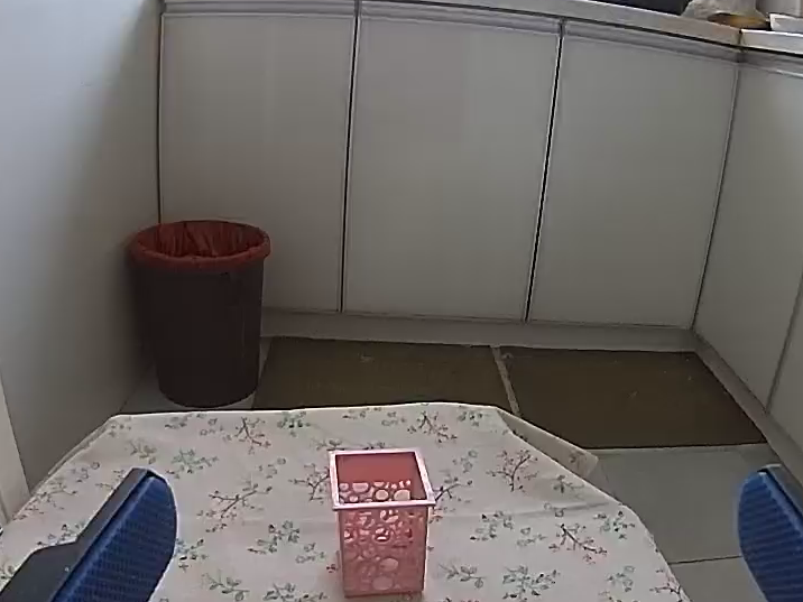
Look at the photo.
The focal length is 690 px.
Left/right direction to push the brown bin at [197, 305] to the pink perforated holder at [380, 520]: right.
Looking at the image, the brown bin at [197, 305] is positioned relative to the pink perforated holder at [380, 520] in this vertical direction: up.
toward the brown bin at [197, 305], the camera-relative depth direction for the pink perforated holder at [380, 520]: farther
